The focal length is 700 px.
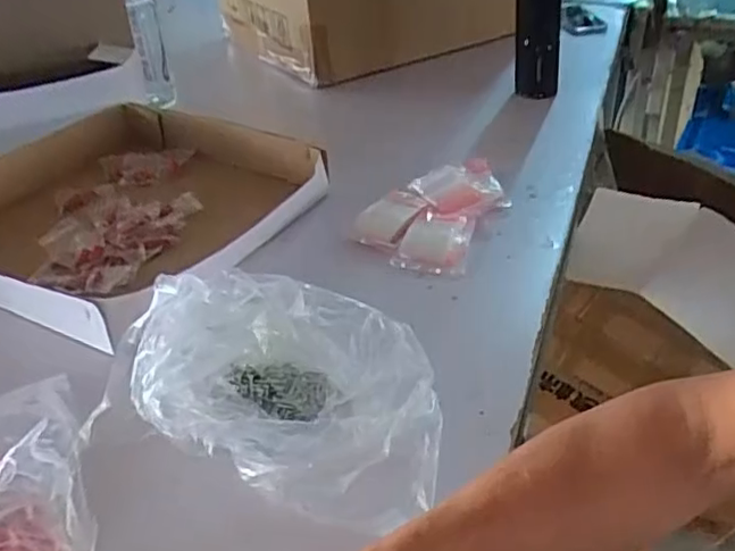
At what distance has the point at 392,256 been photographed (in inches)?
28.75

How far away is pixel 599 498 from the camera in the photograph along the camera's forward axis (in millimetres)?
360

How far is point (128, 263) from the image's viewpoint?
29.74 inches

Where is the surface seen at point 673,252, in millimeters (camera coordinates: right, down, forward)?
(421, -31, 935)

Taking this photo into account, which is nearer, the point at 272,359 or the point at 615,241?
the point at 272,359

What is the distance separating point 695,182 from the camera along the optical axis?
1242mm

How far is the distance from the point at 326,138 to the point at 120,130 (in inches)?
15.86

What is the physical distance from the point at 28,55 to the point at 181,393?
0.757 m

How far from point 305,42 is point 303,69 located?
64mm

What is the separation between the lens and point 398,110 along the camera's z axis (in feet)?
4.040

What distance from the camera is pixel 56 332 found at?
27.04 inches

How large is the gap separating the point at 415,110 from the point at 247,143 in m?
0.442

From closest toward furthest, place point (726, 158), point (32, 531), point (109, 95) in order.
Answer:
point (32, 531), point (109, 95), point (726, 158)

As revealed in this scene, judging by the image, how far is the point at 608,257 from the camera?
36.12 inches

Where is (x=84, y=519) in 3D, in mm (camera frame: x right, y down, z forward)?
(-176, 152, 444)

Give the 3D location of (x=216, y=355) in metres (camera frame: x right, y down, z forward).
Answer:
(-0.122, 0.065, 0.573)

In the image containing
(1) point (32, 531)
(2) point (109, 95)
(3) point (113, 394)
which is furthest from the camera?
(2) point (109, 95)

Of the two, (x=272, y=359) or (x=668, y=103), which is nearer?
(x=272, y=359)

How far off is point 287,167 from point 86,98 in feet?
1.029

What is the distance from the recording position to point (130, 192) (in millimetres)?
922

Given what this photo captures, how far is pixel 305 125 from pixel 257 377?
770 mm

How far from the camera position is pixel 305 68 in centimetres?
120.6

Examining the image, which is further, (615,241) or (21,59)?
(21,59)
